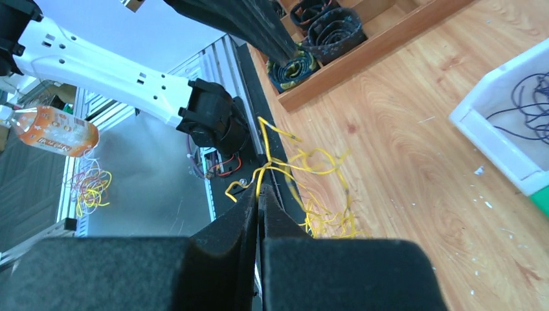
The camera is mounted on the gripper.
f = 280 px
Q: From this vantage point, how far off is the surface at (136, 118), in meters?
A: About 0.719 meters
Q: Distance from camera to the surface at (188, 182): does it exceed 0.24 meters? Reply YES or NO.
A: YES
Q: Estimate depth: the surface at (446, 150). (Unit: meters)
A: About 0.365 meters
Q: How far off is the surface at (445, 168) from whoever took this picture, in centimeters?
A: About 35.8 centimeters
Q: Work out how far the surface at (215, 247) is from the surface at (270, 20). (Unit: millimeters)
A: About 111 millimeters
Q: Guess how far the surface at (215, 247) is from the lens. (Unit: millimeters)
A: About 70 millimeters
